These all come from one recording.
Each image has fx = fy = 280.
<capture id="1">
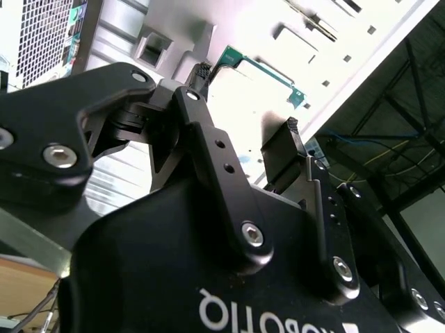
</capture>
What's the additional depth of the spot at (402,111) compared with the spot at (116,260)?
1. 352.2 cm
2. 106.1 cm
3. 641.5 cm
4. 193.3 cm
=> 2
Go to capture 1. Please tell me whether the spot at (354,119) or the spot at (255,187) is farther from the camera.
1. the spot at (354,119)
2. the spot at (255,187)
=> 1
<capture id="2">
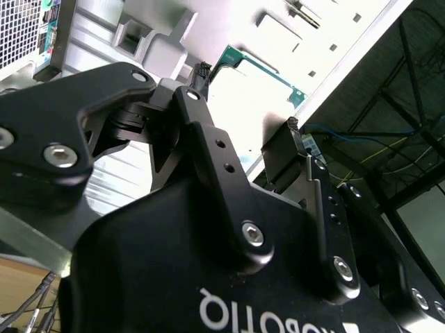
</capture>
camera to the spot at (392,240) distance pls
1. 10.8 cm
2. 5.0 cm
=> 1
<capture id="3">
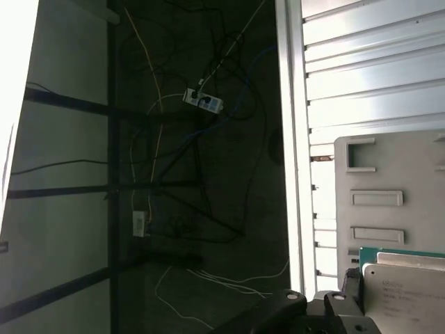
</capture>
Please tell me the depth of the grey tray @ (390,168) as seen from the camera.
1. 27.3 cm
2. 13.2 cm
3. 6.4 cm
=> 1
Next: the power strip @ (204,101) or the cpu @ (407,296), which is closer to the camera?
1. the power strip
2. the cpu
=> 2
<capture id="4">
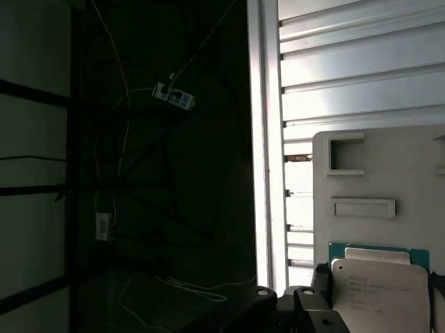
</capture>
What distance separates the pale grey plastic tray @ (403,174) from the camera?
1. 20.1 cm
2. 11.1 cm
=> 1
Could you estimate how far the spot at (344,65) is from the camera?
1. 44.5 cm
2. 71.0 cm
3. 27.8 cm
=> 3
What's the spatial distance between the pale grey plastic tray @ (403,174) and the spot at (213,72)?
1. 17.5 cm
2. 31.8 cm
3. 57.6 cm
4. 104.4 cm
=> 4
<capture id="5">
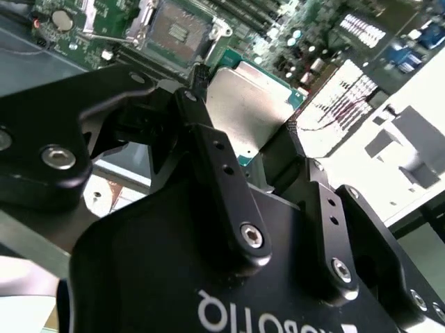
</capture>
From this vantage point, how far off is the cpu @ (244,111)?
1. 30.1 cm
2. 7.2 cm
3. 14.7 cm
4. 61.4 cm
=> 3
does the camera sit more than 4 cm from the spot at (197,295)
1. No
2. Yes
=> 2
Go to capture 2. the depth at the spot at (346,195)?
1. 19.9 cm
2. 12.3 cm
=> 2
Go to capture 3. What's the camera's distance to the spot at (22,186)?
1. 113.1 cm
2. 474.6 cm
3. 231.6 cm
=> 1
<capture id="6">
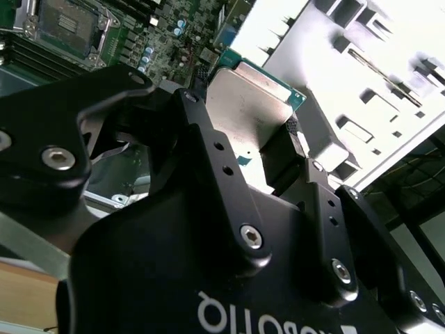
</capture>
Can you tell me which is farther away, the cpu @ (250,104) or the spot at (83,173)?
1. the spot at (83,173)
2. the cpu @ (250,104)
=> 2
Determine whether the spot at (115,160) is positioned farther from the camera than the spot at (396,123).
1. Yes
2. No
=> 2
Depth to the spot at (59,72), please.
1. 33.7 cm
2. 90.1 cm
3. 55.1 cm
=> 1
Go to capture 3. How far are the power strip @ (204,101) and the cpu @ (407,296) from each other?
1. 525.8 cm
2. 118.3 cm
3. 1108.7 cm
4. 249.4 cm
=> 2
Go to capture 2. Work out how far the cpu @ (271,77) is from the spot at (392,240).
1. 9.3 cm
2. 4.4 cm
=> 1
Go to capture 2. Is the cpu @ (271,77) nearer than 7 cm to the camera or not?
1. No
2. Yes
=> 1
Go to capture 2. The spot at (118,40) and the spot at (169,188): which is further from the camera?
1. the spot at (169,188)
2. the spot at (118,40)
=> 2
